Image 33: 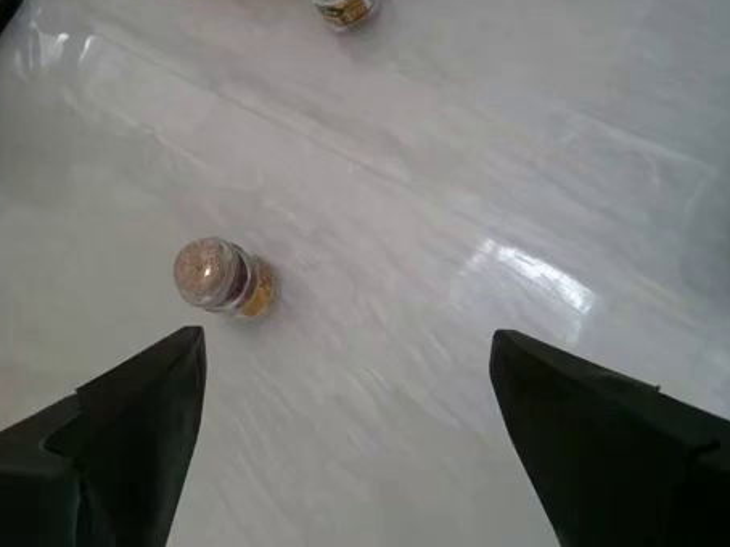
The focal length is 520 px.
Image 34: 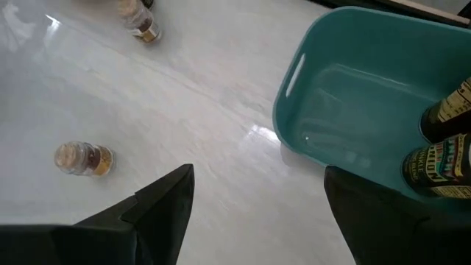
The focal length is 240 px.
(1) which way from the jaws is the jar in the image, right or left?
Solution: left
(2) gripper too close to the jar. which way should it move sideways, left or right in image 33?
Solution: right
